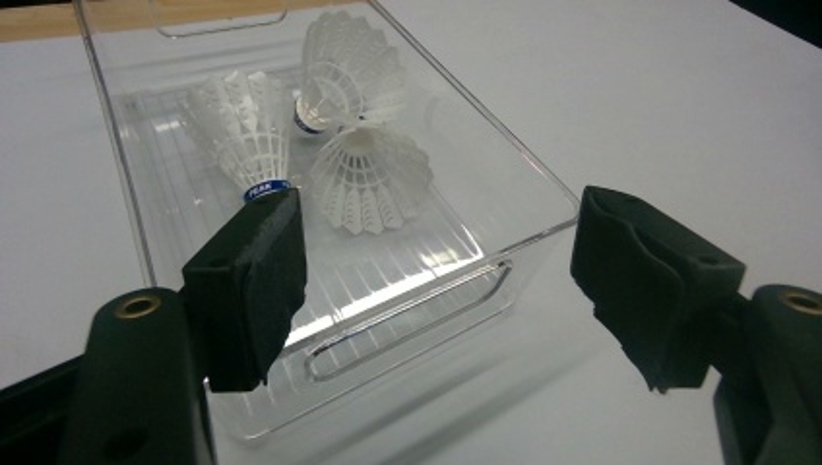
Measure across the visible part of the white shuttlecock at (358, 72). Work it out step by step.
Real size ≈ 5.8 cm
Opposite edges: (303, 72), (404, 72)
Apparent size = 404 - 303 = 101 px
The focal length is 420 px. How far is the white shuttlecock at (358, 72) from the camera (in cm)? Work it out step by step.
Distance from the camera = focal length · real size / apparent size = 420 · 5.8 / 101 = 24.1 cm
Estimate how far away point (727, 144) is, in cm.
35.5
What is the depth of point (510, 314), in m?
0.225
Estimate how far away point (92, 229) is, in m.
0.222
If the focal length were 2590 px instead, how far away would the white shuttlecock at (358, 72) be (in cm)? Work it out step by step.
Distance from the camera = focal length · real size / apparent size = 2590 · 5.8 / 101 = 148.7 cm
